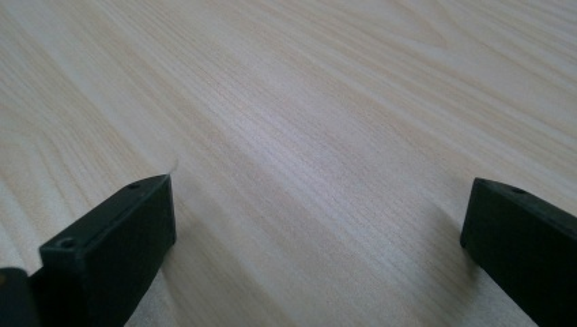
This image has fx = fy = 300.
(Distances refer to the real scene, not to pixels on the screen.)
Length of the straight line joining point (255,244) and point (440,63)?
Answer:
around 11.3 cm
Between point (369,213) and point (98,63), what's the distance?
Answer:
around 13.3 cm
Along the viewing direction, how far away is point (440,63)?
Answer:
around 13.3 cm
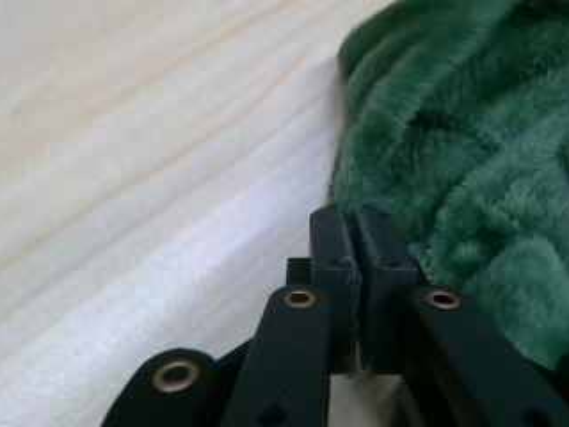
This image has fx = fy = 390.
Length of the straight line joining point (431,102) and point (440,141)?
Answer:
around 1.3 cm
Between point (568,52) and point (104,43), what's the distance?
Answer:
around 17.7 cm
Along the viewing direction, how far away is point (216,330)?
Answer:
around 12.0 cm
